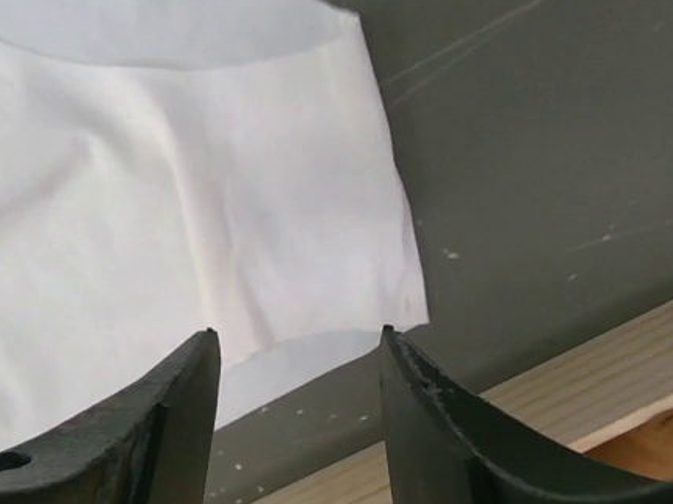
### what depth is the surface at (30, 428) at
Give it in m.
0.244

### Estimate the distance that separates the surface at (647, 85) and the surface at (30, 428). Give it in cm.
27.9

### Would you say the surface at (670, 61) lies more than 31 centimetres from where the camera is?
No

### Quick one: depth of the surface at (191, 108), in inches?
8.4

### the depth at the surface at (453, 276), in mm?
250

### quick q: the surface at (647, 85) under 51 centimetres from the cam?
Yes

